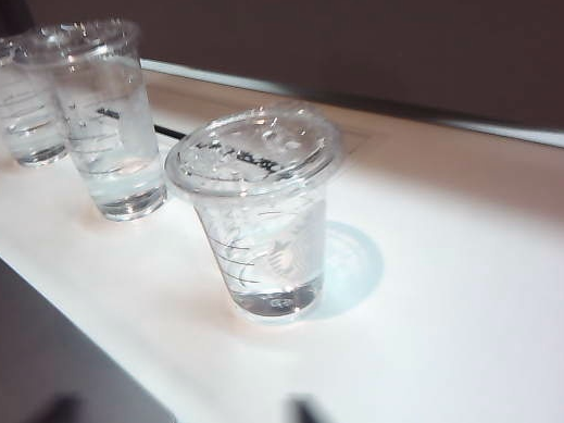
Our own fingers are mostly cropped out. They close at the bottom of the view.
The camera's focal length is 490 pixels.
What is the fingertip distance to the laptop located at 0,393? The laptop located at 0,393 is 222 millimeters away.
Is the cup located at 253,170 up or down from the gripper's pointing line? For pointing at the cup located at 253,170, the required vertical shift in the gripper's frame is down.
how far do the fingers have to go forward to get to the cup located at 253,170 Roughly 165 millimeters.
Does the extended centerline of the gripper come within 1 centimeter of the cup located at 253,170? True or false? false
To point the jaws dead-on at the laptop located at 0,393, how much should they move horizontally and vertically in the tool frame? The gripper should go 122 millimeters to the left and 142 millimeters down.
